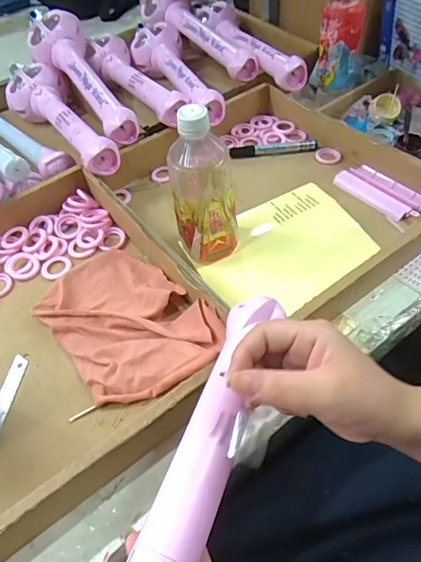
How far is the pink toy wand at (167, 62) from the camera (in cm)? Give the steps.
Edges: (134, 35), (225, 107)
Real size ~ 20.0 cm
Size in pixels = sqrt((225 - 134)**2 + (107 - 35)**2) = 116 px
Focal length ~ 420 px
Depth = focal length * real size / size in pixels = 420 * 20.0 / 116 = 72.4 cm
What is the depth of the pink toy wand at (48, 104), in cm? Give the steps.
Edges: (10, 75), (120, 160)
Real size ~ 21.8 cm
Size in pixels = sqrt((120 - 10)**2 + (160 - 75)**2) = 139 px
Depth = focal length * real size / size in pixels = 420 * 21.8 / 139 = 65.9 cm
